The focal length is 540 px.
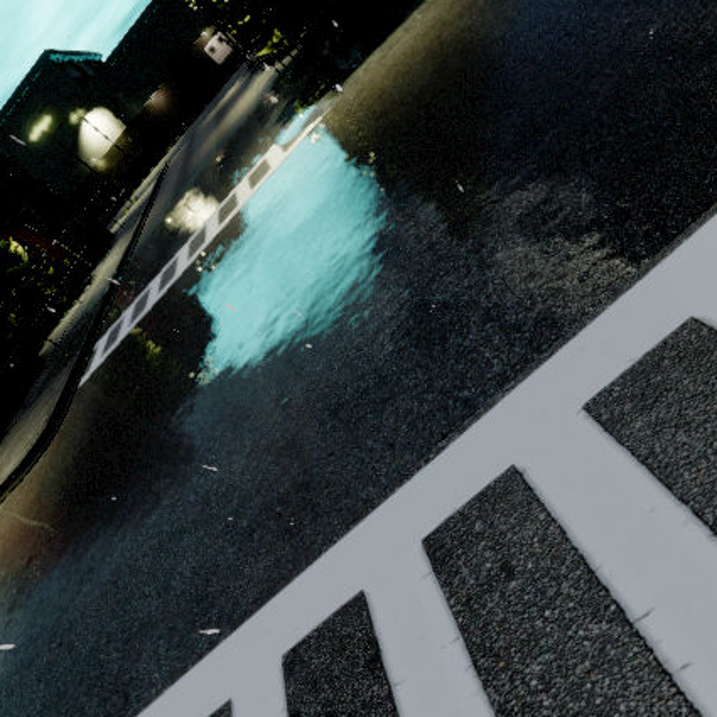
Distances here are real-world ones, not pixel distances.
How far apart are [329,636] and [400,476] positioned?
1.24m

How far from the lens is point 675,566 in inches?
106

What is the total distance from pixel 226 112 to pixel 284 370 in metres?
36.4

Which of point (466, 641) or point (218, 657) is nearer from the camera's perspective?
point (466, 641)

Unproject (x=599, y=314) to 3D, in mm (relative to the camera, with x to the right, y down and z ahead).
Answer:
(1673, -315, 3862)

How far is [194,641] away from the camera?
4.89m

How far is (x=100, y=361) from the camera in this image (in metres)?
16.0

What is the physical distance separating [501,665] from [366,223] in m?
6.00

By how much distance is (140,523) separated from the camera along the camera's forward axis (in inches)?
282

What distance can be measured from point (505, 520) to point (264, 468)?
306 centimetres

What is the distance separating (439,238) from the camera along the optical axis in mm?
6029

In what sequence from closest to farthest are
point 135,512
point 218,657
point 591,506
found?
point 591,506
point 218,657
point 135,512

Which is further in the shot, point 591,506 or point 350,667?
point 350,667

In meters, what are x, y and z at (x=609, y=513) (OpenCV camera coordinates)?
(1.35, 0.83, 3.03)

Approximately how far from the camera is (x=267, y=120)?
66.8 feet

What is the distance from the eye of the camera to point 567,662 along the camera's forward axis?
2756 mm

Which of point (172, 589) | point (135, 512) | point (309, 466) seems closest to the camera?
point (309, 466)

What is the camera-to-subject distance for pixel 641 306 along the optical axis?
366 centimetres

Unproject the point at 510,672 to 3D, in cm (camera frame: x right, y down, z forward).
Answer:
(78, 163, 291)

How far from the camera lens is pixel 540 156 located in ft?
18.3

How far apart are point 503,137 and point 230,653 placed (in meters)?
6.03

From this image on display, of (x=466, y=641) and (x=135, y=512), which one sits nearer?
(x=466, y=641)

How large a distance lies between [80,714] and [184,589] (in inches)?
66.3
